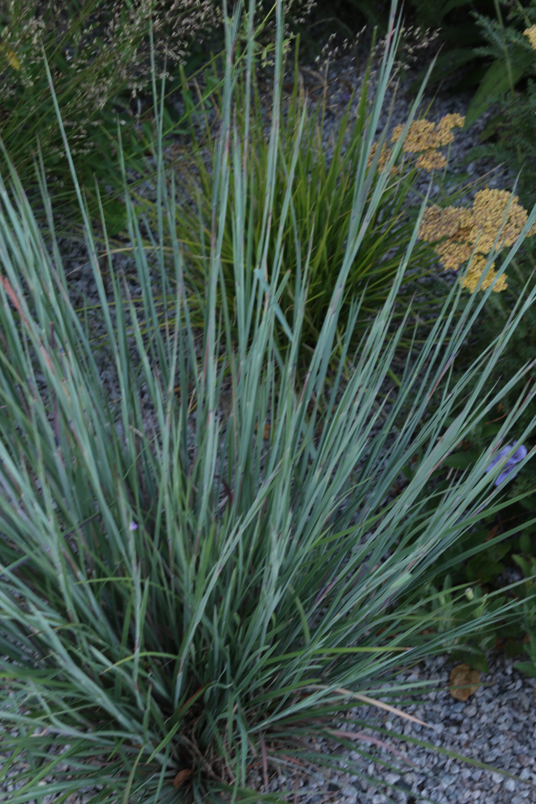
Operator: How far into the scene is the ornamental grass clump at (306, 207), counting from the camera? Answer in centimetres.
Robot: Around 116.7 cm.
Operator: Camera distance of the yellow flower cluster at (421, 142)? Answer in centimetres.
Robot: Around 108.0 cm.
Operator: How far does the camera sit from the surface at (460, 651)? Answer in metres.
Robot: Around 1.006 m.
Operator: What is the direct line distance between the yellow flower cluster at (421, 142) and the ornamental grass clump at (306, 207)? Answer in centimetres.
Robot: Around 15.9 cm.
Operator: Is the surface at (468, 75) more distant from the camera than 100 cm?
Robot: Yes.
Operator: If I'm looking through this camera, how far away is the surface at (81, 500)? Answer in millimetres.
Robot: Around 869 mm.
